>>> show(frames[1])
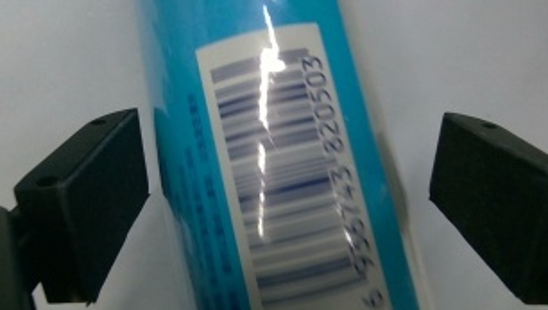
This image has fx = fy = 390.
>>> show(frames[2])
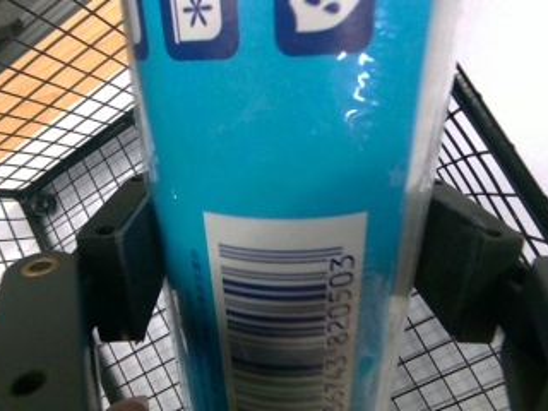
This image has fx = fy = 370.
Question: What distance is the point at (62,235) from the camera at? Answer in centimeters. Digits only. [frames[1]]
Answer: 6.9

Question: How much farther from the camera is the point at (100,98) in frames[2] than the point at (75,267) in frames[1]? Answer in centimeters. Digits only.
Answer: 12.9

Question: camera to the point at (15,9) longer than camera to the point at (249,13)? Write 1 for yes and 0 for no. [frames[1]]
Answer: 1

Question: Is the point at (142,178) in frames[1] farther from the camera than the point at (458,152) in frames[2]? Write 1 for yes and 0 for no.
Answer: 0

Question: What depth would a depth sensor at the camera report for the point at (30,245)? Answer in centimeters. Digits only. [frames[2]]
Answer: 21.7

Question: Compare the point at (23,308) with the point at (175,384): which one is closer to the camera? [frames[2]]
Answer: point at (23,308)

